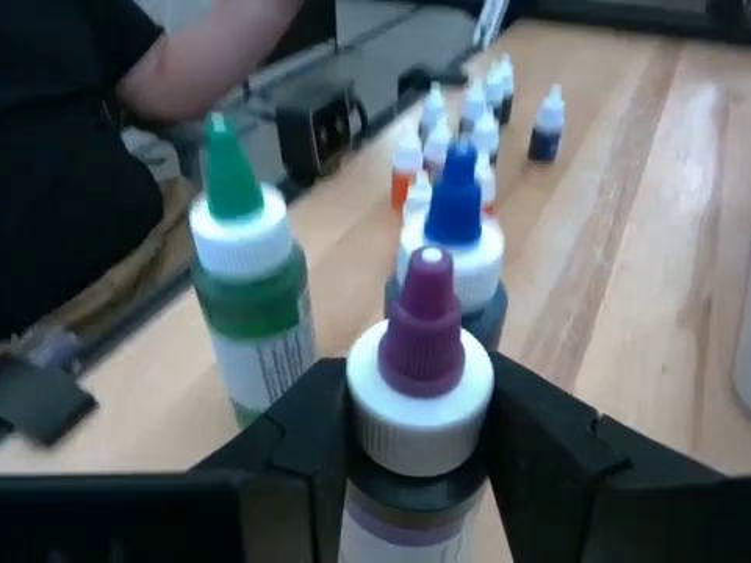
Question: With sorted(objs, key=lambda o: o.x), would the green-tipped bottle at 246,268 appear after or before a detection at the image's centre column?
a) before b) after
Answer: a)

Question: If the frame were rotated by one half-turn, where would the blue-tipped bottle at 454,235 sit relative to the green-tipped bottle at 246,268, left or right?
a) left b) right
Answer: a)

